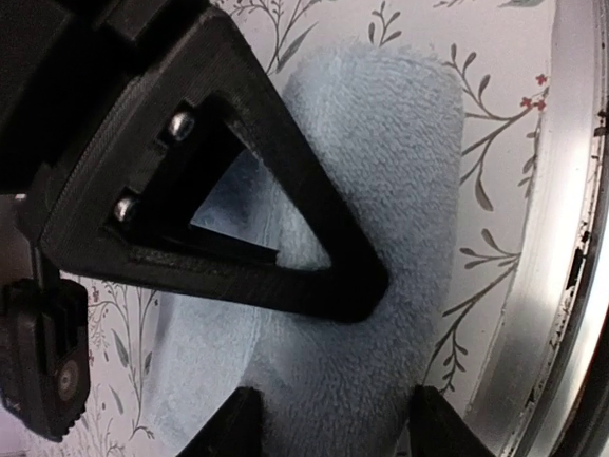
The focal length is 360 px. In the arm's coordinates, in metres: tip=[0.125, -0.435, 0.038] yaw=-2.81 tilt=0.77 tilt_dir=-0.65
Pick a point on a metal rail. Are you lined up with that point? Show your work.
Metal rail: at (592, 239)
Spot straight below the gripper: (345, 398)
Gap right in the image ≈ 0.078 m
Gap up in the image ≈ 0.046 m
Image right, in the arm's axes = (cos(yaw), sin(yaw)) = (cos(-2.81), sin(-2.81)) = (-0.946, -0.326)
Image up, in the arm's axes = (-sin(yaw), cos(yaw)) = (0.326, -0.946)
Move = gap right × image right + gap up × image up = 0.078 × (-0.946, -0.326) + 0.046 × (0.326, -0.946) = (-0.059, -0.069) m
Goal = tip + move = (0.125, -0.435) + (-0.059, -0.069) = (0.066, -0.504) m
Distance to move = √((-0.059)² + (-0.069)²) = 0.091 m
Lined up (within 0.02 m)? 0.091 ≥ 0.02, so no
